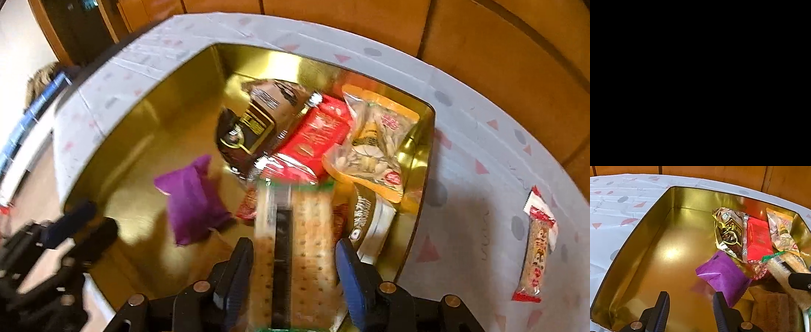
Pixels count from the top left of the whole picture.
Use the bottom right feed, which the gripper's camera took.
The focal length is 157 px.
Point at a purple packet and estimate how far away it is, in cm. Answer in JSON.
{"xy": [721, 277], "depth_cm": 17.1}
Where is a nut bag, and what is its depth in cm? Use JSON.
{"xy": [780, 231], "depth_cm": 24.5}
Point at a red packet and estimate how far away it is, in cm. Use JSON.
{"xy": [758, 239], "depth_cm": 24.6}
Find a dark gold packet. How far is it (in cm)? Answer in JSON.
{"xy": [728, 231], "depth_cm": 22.9}
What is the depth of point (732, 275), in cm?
17.3
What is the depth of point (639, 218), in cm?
30.5
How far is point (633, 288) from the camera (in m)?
0.186
